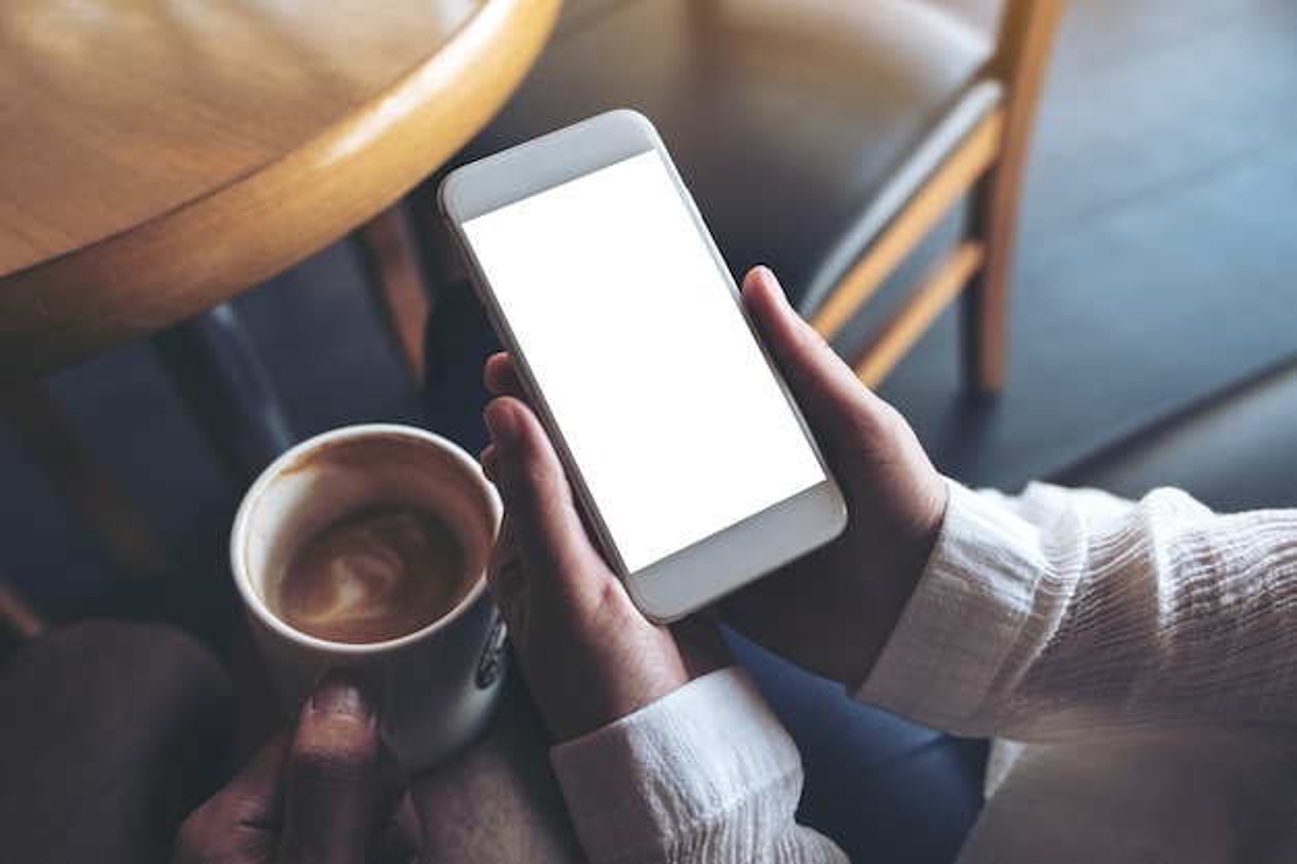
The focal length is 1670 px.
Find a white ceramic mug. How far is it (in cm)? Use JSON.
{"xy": [413, 661], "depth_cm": 46.7}
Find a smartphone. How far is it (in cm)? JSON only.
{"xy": [643, 363], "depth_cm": 48.1}
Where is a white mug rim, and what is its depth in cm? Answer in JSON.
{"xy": [278, 471], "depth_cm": 49.9}
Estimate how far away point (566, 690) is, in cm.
48.0
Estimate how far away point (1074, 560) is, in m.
0.519
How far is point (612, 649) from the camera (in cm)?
47.2
